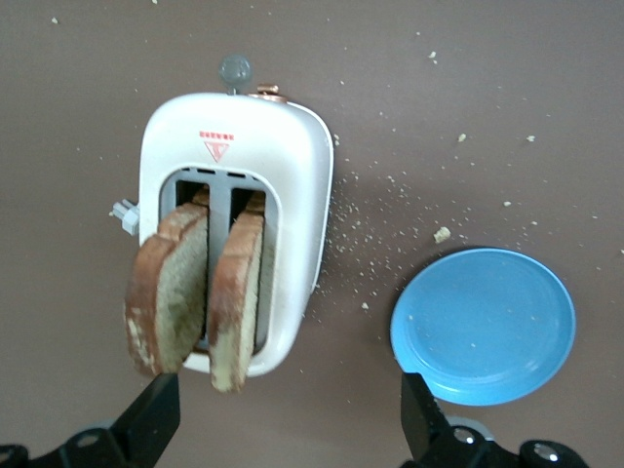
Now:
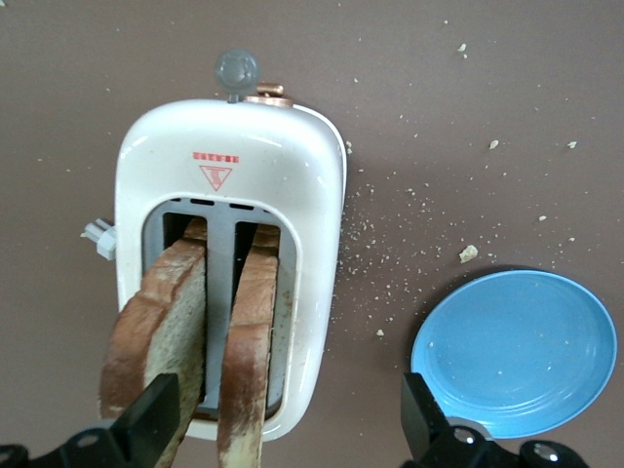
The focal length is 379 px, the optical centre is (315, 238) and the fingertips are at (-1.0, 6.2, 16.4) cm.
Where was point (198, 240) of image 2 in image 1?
[203, 204]
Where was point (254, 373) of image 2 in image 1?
[235, 286]
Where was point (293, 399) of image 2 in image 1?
[276, 339]
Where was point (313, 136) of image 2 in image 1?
[294, 121]
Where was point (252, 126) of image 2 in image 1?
[244, 112]
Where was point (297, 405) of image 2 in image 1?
[280, 345]
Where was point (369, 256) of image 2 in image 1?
[354, 236]
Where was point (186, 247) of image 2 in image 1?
[193, 207]
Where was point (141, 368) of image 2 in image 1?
[156, 282]
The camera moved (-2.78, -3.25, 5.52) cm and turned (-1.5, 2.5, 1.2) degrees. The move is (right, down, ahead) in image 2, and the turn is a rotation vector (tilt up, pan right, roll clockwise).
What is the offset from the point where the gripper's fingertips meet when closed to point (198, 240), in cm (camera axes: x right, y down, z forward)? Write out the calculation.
Same point in image 1: (203, 204)
Lens distortion: small
With the camera's turn undone = (203, 204) rotated by (1.5, -2.5, -1.2) degrees = (184, 196)
Shift in y = 196 - 240 = -44 px
Pixels from centre = 196 - 238 = -42 px
Depth = (focal length · move down - pixels from centre · move ahead) / shift = (379 · (-3.25) - (-42) · 5.52) / (-44) = (-1231.75 - (-231.84)) / (-44) = -999.91 / (-44) = 22.7 cm
Right of the camera = (x - centre x) · depth / focal length = (198 - 315) · 22.7 / 379 = -7.0 cm
Down from the camera = (y - centre y) · depth / focal length = (240 - 238) · 22.7 / 379 = 0.1 cm
Offset = (right, down, depth) - fingertips = (-7.0, 0.1, 22.7) - (-1.0, 6.2, 16.4) = (-6.0, -6.1, 6.3) cm
Between the fingers? no
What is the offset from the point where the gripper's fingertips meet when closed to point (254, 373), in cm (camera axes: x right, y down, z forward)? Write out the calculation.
Same point in image 1: (235, 286)
Lens distortion: small
With the camera's turn undone = (235, 286) rotated by (1.5, -2.5, -1.2) degrees = (219, 278)
Shift in y = 278 - 373 = -95 px
Pixels from centre = 278 - 238 = 40 px
Depth = (focal length · move down - pixels from centre · move ahead) / shift = (379 · (-3.25) - 40 · 5.52) / (-95) = (-1231.75 - 220.8) / (-95) = -1452.55 / (-95) = 15.3 cm
Right of the camera = (x - centre x) · depth / focal length = (254 - 315) · 15.3 / 379 = -2.5 cm
Down from the camera = (y - centre y) · depth / focal length = (373 - 238) · 15.3 / 379 = 5.4 cm
Offset = (right, down, depth) - fingertips = (-2.5, 5.4, 15.3) - (-1.0, 6.2, 16.4) = (-1.5, -0.8, -1.1) cm
Between the fingers? yes
